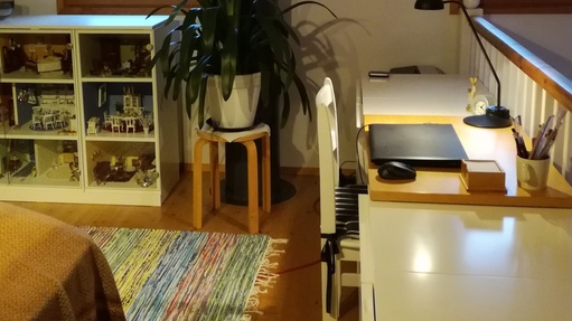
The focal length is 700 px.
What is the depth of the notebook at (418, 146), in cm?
199.2
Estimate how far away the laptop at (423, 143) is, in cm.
199.2
